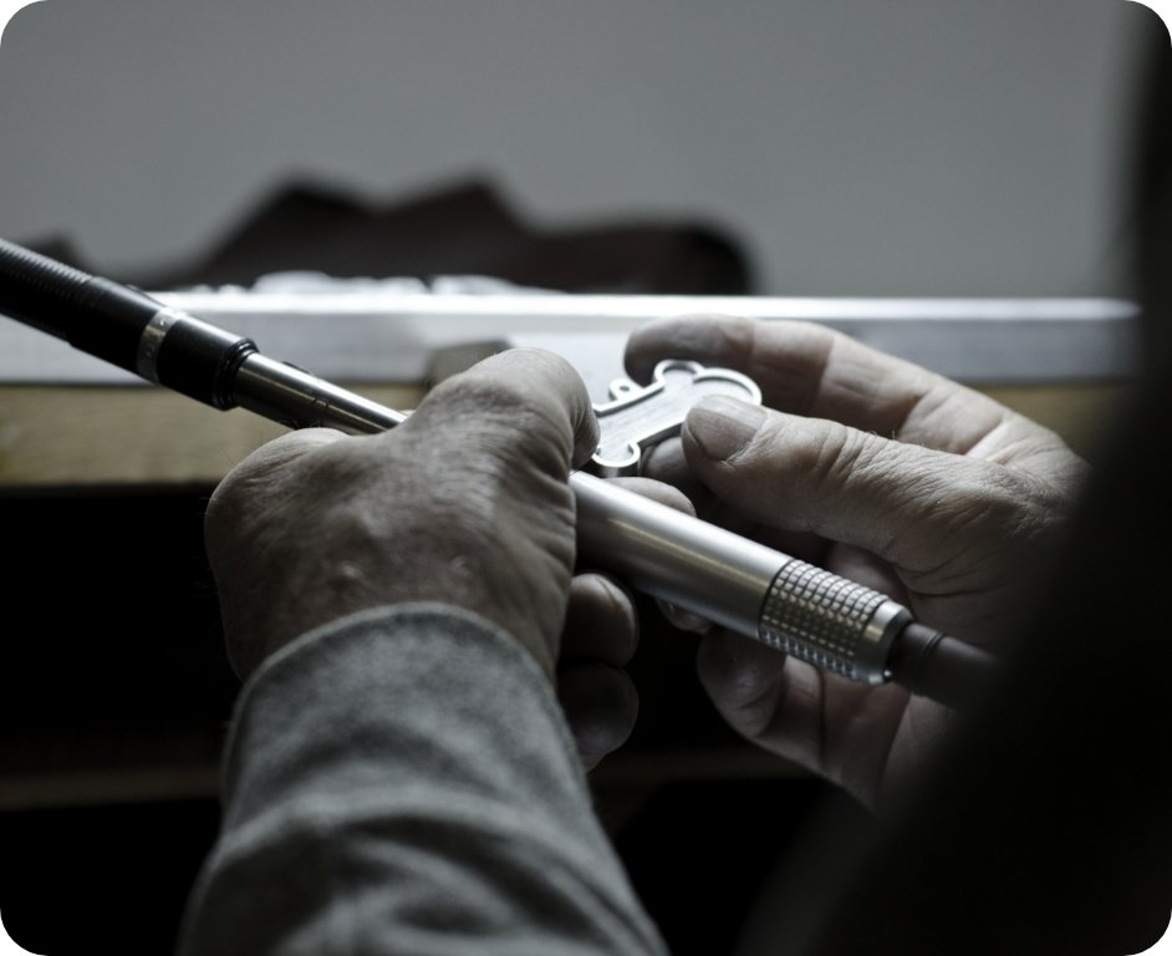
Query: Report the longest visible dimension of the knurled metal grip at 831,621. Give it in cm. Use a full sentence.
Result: The overall length of the knurled metal grip at 831,621 works out to 3.1 cm.
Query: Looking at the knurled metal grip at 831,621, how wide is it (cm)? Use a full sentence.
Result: Edge to edge, the knurled metal grip at 831,621 spans 2.1 cm.
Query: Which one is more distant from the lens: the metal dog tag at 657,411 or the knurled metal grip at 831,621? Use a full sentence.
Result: Depth comparison of the metal dog tag at 657,411 and the knurled metal grip at 831,621: the farther is the metal dog tag.
